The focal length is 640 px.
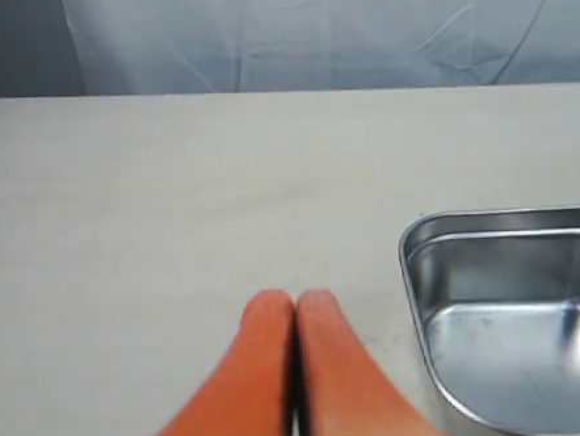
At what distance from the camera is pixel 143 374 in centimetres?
36.6

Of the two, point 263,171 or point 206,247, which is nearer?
point 206,247

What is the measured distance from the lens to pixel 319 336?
0.321ft

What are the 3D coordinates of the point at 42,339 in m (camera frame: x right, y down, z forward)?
(-0.147, 0.072, 0.392)

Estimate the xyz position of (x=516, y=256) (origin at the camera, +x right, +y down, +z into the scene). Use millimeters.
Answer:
(132, 22, 383)

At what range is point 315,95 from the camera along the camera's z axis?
0.665 meters

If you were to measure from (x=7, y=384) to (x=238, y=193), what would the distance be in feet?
0.714

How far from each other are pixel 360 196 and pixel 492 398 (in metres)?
0.199

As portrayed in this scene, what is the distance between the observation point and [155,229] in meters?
0.479

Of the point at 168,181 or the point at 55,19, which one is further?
the point at 55,19

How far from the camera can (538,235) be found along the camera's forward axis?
37.7cm

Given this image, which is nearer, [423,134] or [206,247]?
[206,247]

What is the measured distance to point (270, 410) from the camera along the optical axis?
0.079 m

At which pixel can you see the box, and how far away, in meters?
[420,242], 0.373 meters

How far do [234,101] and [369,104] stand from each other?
5.48 inches

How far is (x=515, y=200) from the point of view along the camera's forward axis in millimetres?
491

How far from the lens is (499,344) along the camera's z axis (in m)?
0.375

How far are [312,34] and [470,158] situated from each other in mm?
254
